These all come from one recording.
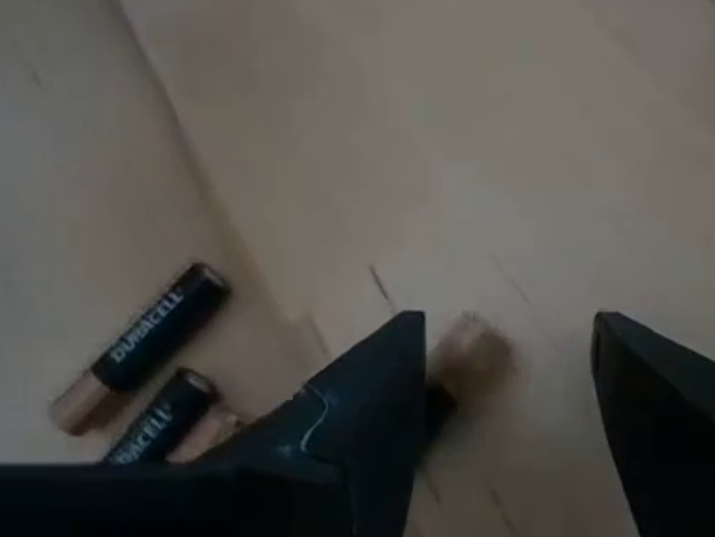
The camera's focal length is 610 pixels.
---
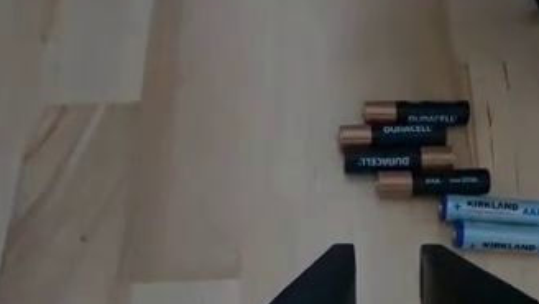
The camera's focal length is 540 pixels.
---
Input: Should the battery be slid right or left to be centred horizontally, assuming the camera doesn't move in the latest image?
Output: Left.
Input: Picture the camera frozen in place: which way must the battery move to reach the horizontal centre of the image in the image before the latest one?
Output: Right.
